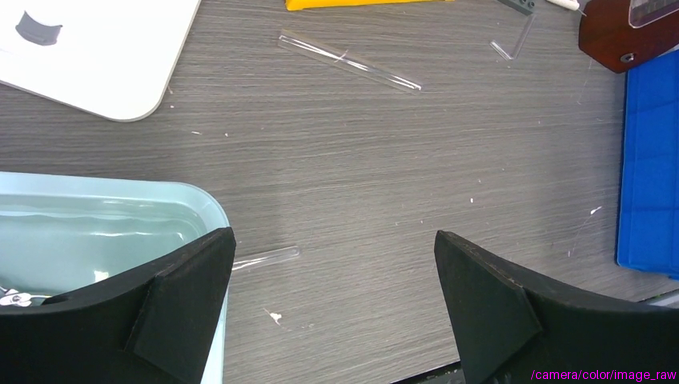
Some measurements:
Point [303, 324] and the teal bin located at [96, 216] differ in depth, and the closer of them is the teal bin located at [96, 216].
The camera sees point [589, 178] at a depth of 20.7 in.
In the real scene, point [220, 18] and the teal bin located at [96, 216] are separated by 8.9 in, point to point.
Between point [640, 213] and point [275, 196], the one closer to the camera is point [275, 196].
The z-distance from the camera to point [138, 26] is 12.6 in.
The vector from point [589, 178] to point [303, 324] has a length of 18.9 in.
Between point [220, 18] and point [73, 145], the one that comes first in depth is point [73, 145].
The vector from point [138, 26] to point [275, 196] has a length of 8.0 in.
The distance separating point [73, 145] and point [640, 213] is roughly 28.3 in.
